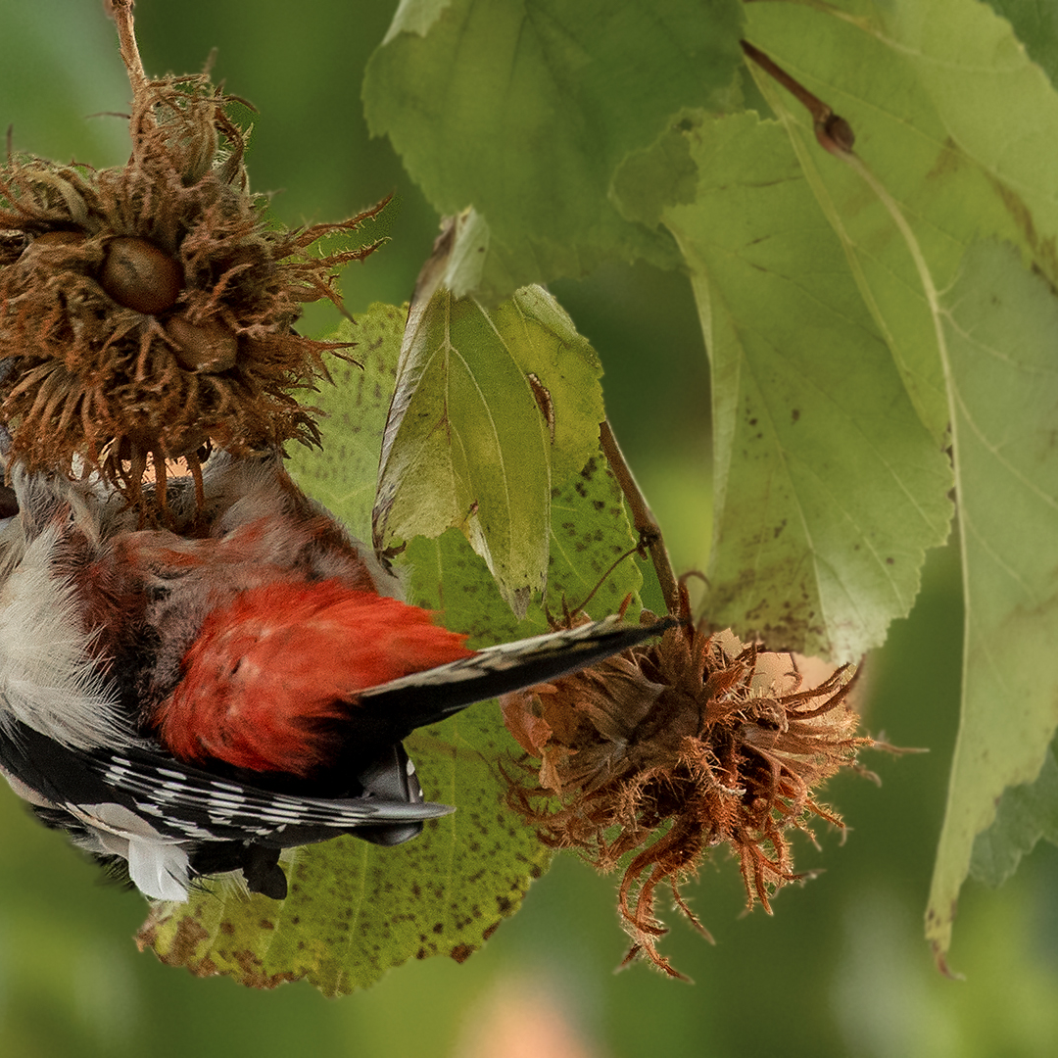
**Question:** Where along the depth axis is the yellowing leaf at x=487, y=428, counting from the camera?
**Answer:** about 333 mm

